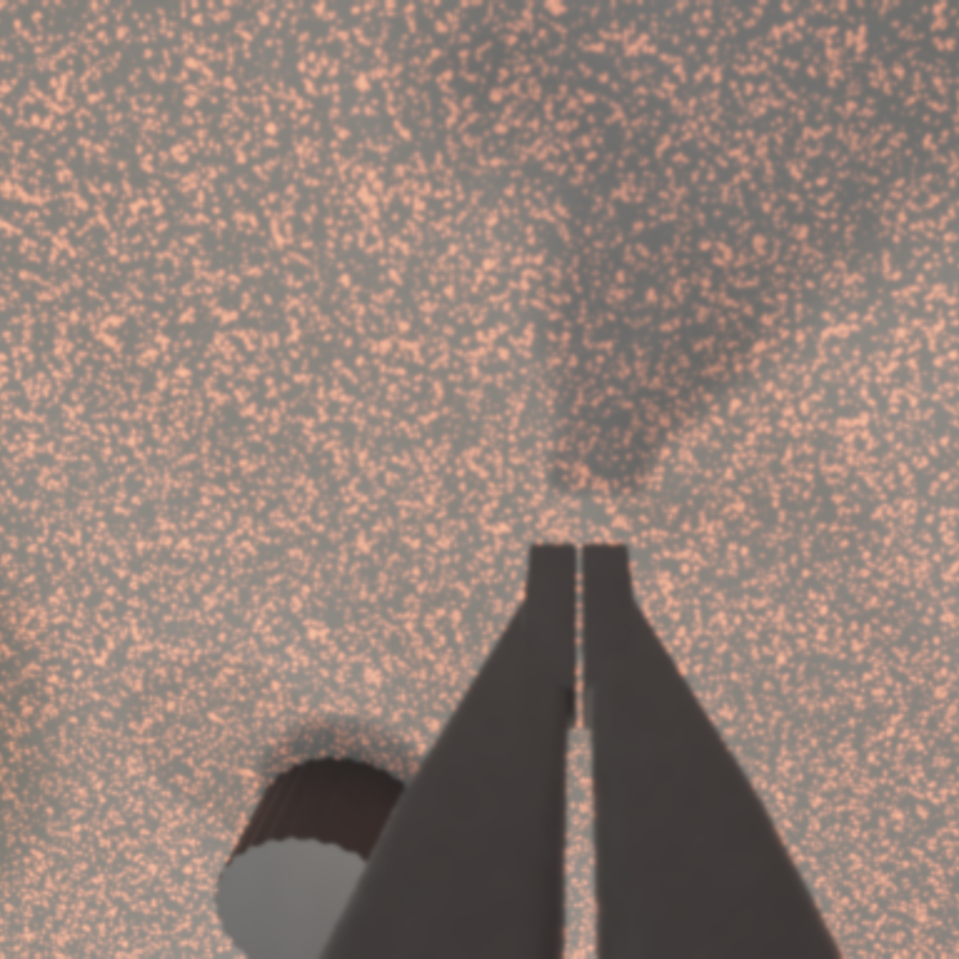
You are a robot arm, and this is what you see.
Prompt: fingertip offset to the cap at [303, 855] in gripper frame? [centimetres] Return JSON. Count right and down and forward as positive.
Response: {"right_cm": -5.5, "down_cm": 6.4, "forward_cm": -0.6}

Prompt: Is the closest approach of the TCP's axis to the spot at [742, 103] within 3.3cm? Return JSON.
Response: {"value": false}

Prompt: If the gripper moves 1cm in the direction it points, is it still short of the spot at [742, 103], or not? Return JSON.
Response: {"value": true}

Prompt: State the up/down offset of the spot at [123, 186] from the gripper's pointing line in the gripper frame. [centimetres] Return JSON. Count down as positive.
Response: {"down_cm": -6.2}

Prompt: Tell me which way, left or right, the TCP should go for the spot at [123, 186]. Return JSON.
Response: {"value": "left"}

